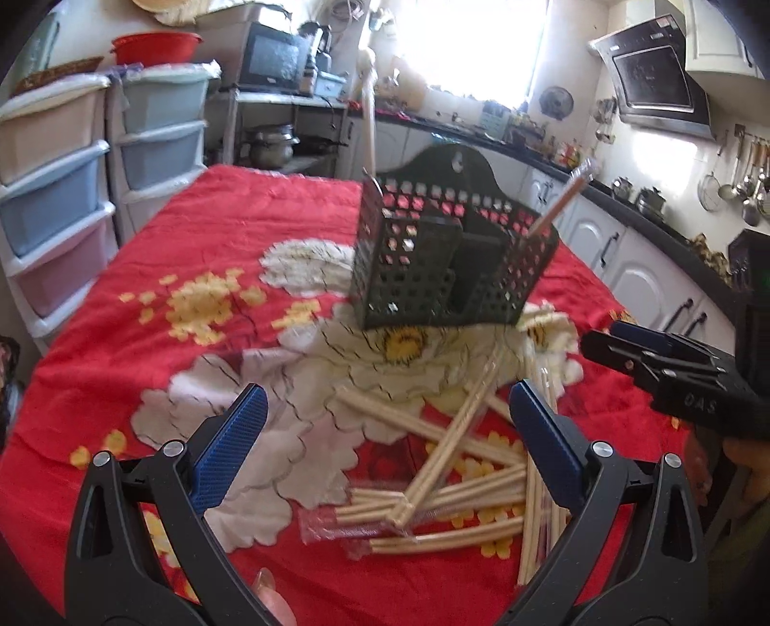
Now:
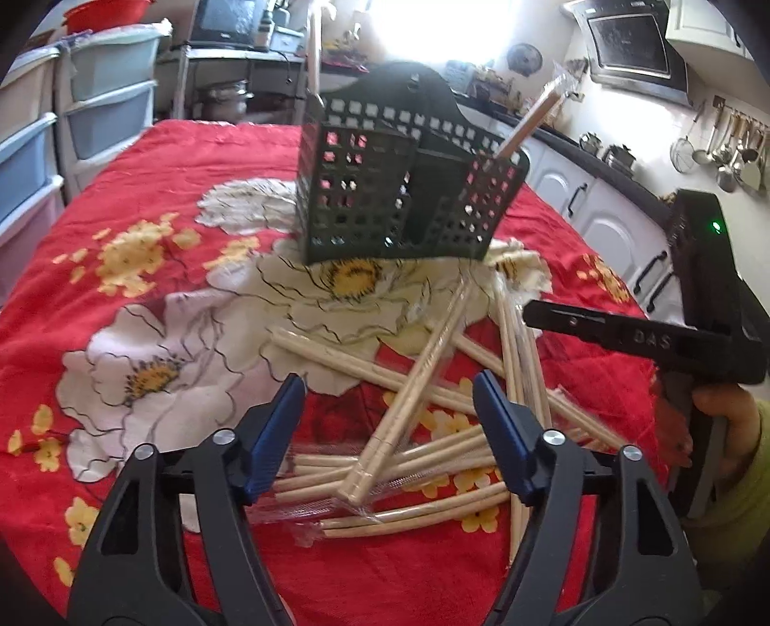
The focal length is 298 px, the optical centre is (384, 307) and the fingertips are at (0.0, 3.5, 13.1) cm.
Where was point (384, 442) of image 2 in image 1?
[425, 481]
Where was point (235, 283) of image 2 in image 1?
[303, 345]
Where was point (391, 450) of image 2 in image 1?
[430, 488]
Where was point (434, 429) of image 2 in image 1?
[464, 473]
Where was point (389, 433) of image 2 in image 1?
[429, 474]
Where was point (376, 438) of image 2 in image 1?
[418, 478]
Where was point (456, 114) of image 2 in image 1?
[495, 190]
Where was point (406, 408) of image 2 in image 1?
[445, 454]
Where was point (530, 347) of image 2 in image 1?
[552, 405]
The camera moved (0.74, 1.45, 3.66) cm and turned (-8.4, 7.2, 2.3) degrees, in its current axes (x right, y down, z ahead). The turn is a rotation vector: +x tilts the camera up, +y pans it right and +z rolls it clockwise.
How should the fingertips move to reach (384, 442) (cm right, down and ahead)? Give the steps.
Same point in image 1: (425, 481)
Lens distortion: too large to triangulate
Estimated depth ≈ 11.9 cm
Right of the camera ≈ 0.0 cm
Down from the camera ≈ 5.8 cm
Offset = (right, down, depth) - fingertips = (0.0, 5.8, 11.9) - (0.0, 3.5, 13.1) = (0.0, 2.3, -1.2) cm
Is that point where the fingertips would close? no
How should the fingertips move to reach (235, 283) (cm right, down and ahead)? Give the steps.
Same point in image 1: (303, 345)
Lens distortion: too large to triangulate
Estimated depth ≈ 16.8 cm
Right of the camera ≈ -9.2 cm
Down from the camera ≈ -1.4 cm
Offset = (right, down, depth) - fingertips = (-9.2, -1.4, 16.8) - (0.0, 3.5, 13.1) = (-9.2, -4.9, 3.7) cm
Is that point where the fingertips would close? no
